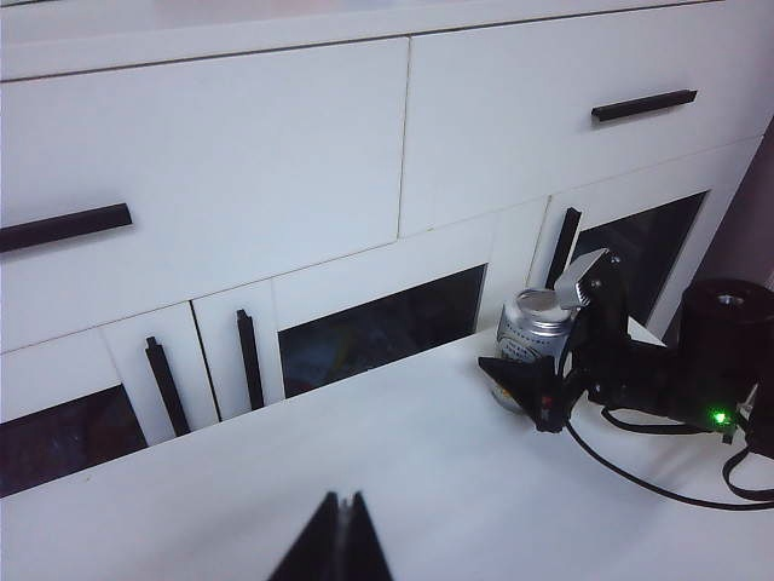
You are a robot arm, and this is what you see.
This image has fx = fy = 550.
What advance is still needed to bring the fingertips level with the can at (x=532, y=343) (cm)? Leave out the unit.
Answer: 32.5
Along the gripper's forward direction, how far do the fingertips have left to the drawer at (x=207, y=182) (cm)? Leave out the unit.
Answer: 32.9
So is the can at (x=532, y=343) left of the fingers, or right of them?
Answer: right
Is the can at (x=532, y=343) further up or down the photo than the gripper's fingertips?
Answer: up
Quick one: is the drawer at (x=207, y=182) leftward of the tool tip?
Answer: yes
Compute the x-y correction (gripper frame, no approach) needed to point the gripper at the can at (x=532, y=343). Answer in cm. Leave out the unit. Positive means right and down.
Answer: (12.2, 18.6)
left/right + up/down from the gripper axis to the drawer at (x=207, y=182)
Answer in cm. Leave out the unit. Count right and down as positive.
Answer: (-13.4, 4.7)
